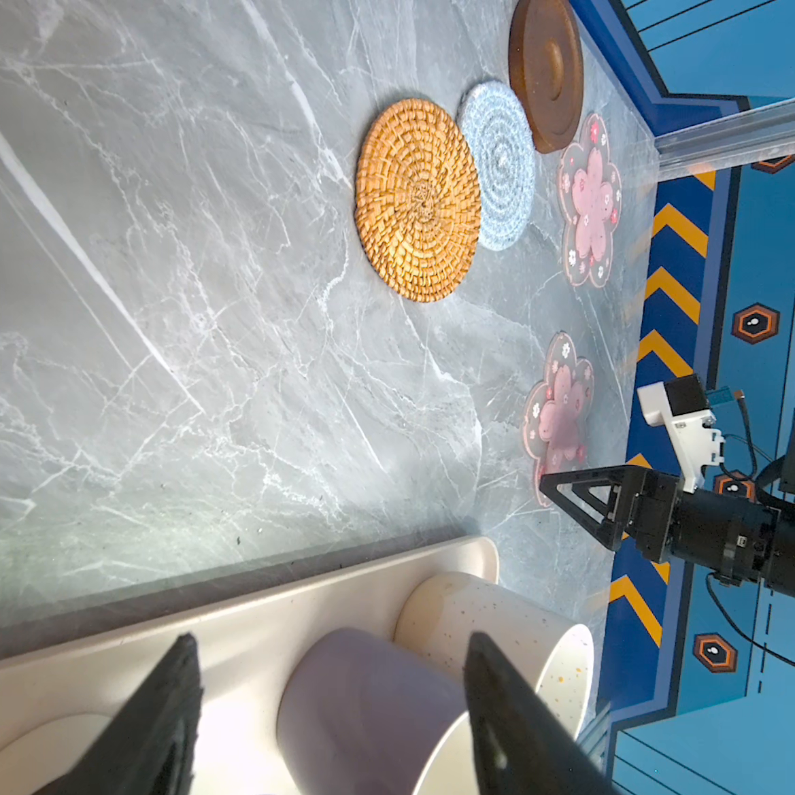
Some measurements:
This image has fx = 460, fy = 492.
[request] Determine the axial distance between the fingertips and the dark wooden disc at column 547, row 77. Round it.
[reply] ~37 centimeters.
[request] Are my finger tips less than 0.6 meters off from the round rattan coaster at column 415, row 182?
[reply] Yes.
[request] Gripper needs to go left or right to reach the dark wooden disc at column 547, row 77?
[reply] Right.
